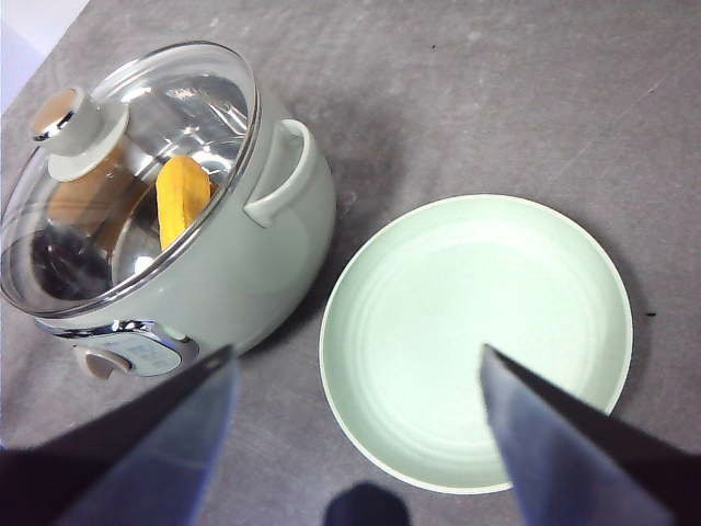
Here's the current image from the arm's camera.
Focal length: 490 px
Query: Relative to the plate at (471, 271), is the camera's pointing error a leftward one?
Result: Yes
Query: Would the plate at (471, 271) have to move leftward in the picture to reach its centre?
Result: Yes
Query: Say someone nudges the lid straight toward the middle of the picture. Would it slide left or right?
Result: Right
